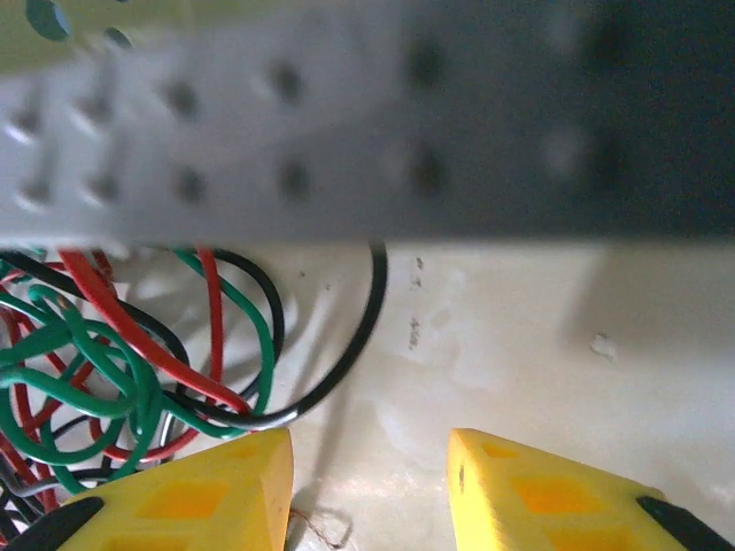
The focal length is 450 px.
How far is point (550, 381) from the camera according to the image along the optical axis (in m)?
0.096

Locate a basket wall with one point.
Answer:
(287, 138)

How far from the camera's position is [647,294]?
88 mm

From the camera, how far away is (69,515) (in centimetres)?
6.0

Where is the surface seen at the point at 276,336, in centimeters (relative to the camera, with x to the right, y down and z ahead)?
(-2.4, 1.5, 12.0)

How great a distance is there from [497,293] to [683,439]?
4.5 cm

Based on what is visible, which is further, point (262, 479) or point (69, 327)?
point (69, 327)

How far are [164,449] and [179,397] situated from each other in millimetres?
23

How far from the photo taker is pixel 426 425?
4.29 inches

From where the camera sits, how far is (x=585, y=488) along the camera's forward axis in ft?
0.223

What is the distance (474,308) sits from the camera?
0.334 ft

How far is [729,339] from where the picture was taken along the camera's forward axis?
0.083 m

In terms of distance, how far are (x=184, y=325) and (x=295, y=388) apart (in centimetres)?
4.3

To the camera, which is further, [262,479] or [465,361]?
[465,361]

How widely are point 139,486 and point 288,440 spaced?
0.093ft

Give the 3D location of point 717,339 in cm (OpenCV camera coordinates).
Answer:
(6.5, 1.1, 8.4)

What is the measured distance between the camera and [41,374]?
0.102 meters
